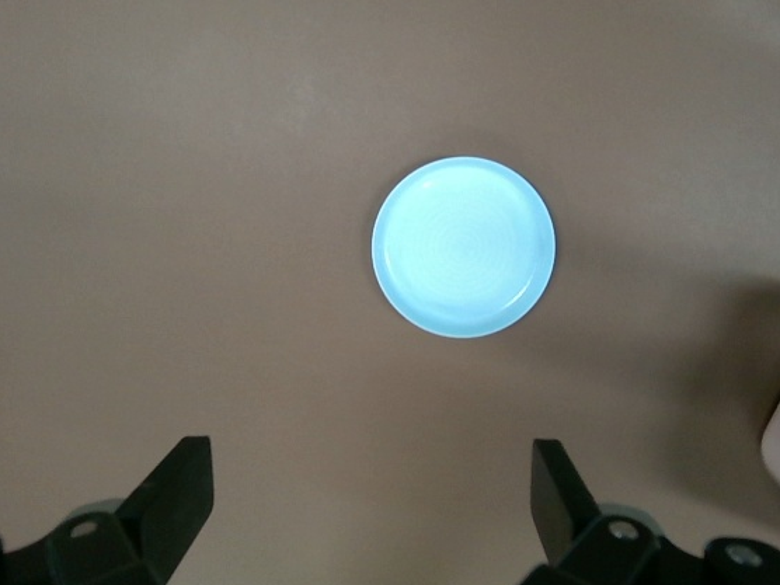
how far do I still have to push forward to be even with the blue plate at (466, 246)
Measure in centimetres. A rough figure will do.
Roughly 41 centimetres ahead of the tips.
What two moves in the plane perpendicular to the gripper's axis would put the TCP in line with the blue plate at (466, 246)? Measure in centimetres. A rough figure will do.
The gripper should go 7 centimetres right and 5 centimetres up.
